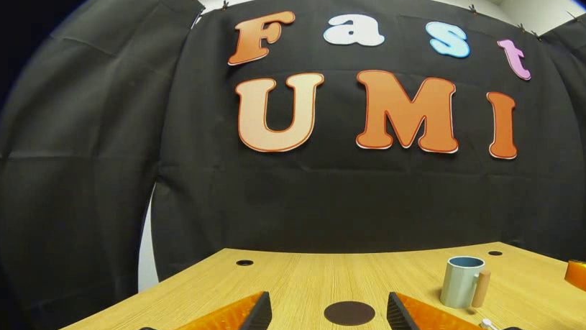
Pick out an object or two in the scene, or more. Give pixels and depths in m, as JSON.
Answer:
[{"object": "wooden desktop", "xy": [301, 282], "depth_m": 0.505}, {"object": "pale blue cup", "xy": [462, 282], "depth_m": 0.292}, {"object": "dark round coaster", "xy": [349, 313], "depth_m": 0.343}]

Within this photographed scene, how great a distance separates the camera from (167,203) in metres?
0.684

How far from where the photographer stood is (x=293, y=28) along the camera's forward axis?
83.4 centimetres

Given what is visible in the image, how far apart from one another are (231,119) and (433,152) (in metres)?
0.750

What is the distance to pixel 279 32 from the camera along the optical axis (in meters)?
0.841

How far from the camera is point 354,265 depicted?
61.7cm

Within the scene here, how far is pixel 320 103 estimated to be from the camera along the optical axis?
0.770 meters

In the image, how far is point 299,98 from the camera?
78.0 centimetres

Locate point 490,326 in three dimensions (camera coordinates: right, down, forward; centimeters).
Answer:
(32.2, 29.7, 17.7)

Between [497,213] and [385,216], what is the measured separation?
1.715 ft

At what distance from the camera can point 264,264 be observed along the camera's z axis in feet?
2.102

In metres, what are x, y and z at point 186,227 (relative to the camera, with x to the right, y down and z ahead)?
(-0.381, 0.232, 0.720)

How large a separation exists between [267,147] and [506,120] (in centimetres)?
100.5

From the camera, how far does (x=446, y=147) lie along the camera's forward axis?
697 mm

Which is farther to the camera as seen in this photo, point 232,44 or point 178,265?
point 232,44

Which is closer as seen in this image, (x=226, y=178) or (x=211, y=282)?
(x=211, y=282)

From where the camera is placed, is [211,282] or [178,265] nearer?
[211,282]

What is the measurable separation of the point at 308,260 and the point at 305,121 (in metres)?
0.525
